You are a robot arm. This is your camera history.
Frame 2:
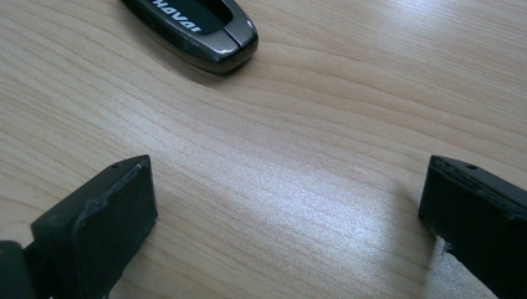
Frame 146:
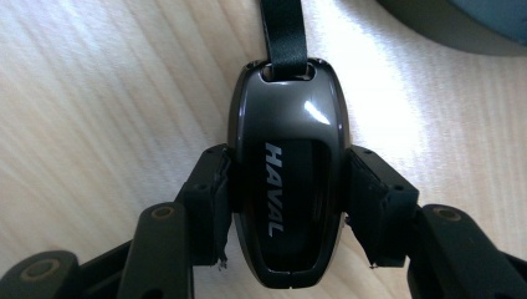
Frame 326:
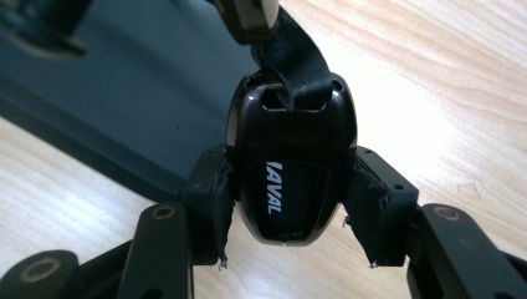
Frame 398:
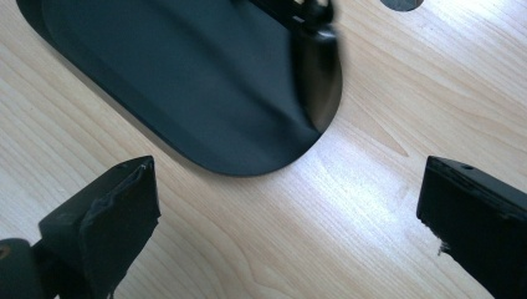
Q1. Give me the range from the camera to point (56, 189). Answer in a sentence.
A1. In this image, the depth of point (56, 189) is roughly 8.7 inches.

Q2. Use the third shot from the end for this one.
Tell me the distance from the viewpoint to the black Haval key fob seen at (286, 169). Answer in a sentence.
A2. The camera's distance to the black Haval key fob seen at (286, 169) comes out to 3.2 inches.

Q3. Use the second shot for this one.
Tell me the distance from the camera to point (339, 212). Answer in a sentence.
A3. Point (339, 212) is at a depth of 3.4 inches.

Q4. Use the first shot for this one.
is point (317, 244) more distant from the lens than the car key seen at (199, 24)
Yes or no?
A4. no

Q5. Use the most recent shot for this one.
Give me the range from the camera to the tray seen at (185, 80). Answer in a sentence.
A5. The estimated depth of the tray seen at (185, 80) from the camera is 9.4 inches.

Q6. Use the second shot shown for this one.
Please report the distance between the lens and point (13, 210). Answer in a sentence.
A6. Relative to the camera, point (13, 210) sits at a depth of 4.7 inches.

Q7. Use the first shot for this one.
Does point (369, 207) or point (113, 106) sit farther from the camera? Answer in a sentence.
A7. Of the two, point (369, 207) and point (113, 106), the farther is point (113, 106).

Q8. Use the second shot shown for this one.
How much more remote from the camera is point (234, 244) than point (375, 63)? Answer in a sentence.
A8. The depth of point (234, 244) exceeds that of point (375, 63) by 0.9 inches.

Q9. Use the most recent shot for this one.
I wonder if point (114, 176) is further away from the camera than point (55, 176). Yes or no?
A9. no

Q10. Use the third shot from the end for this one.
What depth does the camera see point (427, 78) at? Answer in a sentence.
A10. In camera coordinates, point (427, 78) has a depth of 3.8 inches.

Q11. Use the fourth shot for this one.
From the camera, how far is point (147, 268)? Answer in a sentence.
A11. The scene depth at point (147, 268) is 8.3 inches.

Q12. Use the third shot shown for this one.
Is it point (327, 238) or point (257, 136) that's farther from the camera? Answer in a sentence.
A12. Between point (327, 238) and point (257, 136), the greater distance from the camera belongs to point (327, 238).

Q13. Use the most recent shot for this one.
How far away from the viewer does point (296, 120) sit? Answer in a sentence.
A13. As far as I can tell, point (296, 120) is 9.2 inches from the camera.

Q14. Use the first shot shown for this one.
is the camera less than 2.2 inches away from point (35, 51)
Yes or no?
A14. no

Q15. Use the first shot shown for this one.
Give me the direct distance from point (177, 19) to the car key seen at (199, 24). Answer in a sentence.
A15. The estimated distance from the car key seen at (199, 24) to point (177, 19) is 0.4 inches.

